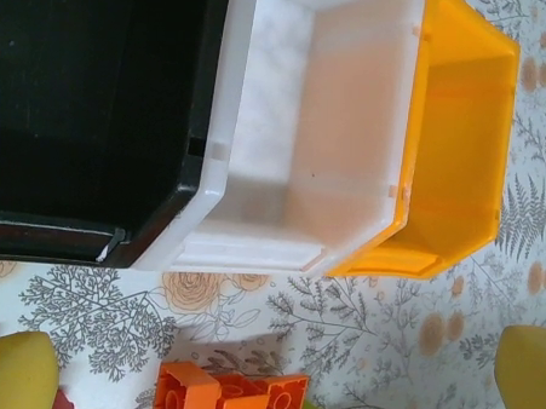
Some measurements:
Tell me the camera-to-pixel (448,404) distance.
46.5cm

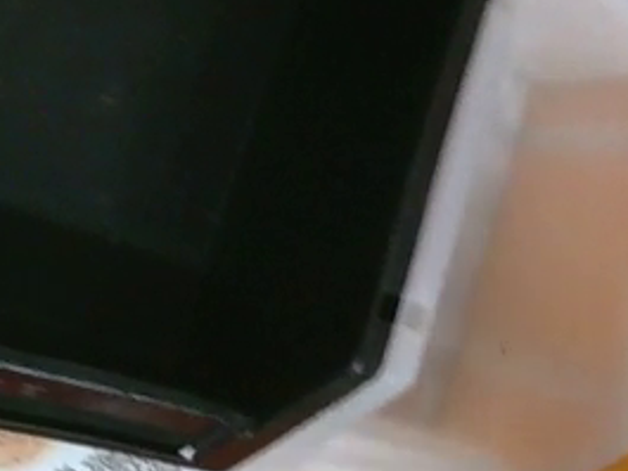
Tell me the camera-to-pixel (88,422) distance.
23.1cm

